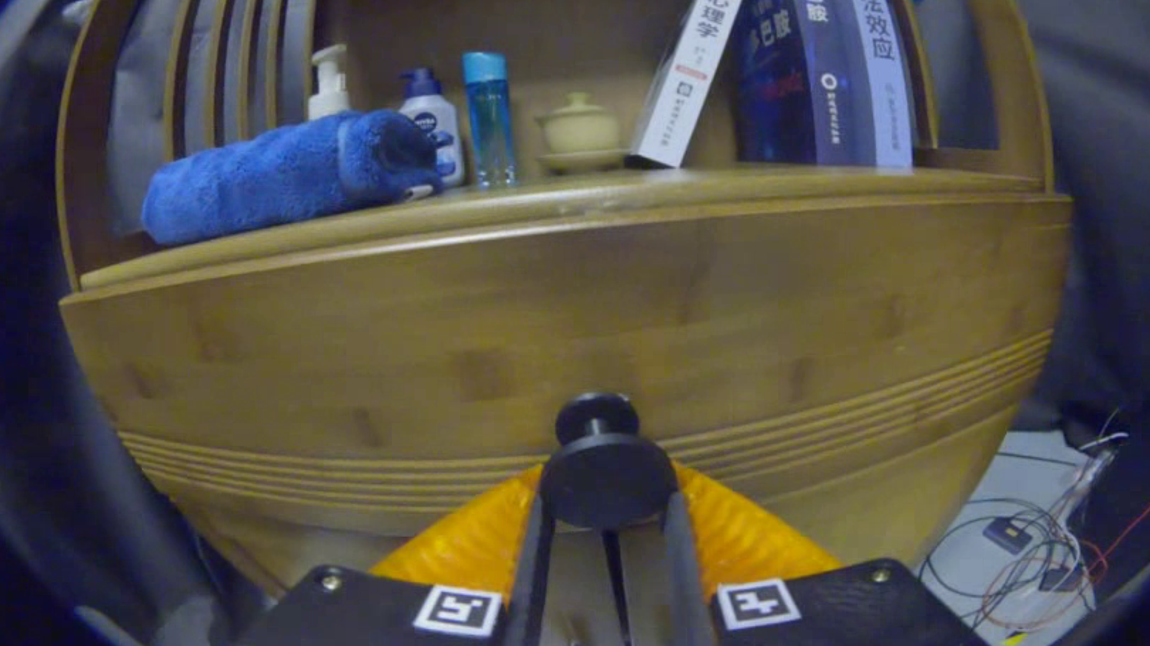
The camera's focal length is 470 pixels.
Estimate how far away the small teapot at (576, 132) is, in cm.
40.2
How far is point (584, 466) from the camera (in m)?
0.117
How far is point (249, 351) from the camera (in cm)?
12.9
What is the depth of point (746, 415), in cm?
15.8
